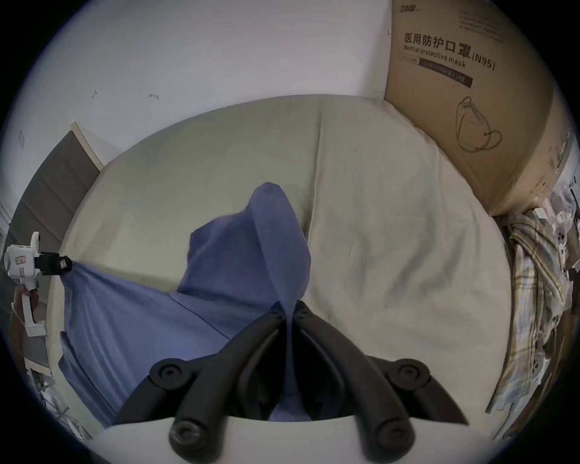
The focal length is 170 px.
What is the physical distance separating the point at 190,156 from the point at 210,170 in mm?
107

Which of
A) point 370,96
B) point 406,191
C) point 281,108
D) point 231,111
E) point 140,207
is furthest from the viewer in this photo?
point 370,96

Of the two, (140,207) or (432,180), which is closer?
(432,180)

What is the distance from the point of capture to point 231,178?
0.255m

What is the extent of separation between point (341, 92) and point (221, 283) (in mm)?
727

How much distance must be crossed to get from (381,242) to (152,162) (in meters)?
0.550

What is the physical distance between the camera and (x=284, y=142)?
29.7 centimetres

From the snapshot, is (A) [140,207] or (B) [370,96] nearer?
(A) [140,207]

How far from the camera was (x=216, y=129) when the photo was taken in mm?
378

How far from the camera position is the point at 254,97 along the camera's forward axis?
1.651 feet

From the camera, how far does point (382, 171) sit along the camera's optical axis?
0.237 metres

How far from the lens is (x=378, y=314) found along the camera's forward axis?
140 millimetres

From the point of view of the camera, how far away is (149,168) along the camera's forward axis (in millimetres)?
331

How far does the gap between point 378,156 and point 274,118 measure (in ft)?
0.879

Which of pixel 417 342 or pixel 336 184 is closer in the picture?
pixel 417 342

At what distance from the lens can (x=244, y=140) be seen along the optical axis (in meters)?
0.319

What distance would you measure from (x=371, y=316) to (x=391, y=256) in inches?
2.74

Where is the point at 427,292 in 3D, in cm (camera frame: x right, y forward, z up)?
(15.2, 14.2, -6.6)

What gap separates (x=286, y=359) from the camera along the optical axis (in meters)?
0.082

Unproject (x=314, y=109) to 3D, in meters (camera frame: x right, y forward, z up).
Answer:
(0.068, 0.387, 0.334)

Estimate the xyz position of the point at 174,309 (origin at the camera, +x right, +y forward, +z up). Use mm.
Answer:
(-131, 154, -88)

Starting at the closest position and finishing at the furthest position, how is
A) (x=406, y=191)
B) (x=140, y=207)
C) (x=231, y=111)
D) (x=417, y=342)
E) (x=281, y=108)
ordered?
(x=417, y=342), (x=406, y=191), (x=140, y=207), (x=281, y=108), (x=231, y=111)

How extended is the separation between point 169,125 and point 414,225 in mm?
877
